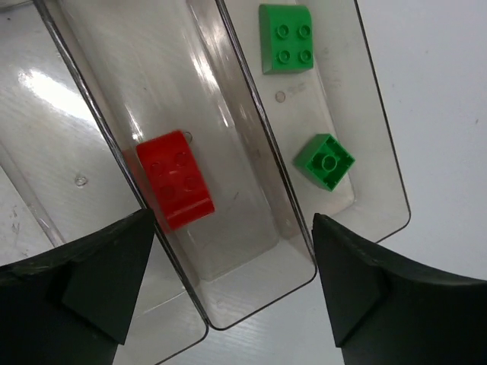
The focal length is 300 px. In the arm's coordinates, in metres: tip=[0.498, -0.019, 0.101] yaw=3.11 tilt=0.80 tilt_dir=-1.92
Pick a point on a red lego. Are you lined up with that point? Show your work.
Red lego: at (166, 157)
Where the gripper would land if lowered vertically: (212, 201)
Error right in the image ≈ -0.029 m
Error up in the image ≈ 0.029 m
Image right, in the arm's axes = (cos(yaw), sin(yaw)) = (cos(3.11), sin(3.11)) = (-1.000, 0.032)
Image up, in the arm's axes = (-sin(yaw), cos(yaw)) = (-0.032, -1.000)
Move = error right * image right + error up * image up = -0.029 * (-1.000, 0.032) + 0.029 * (-0.032, -1.000) = (0.028, -0.030) m
New position = tip + move = (0.498, -0.019) + (0.028, -0.030) = (0.526, -0.049) m
Length of the move = sqrt(0.028^2 + (-0.030)^2) = 0.041 m
Lined up (within 0.02 m)? 0.041 >= 0.02, so no
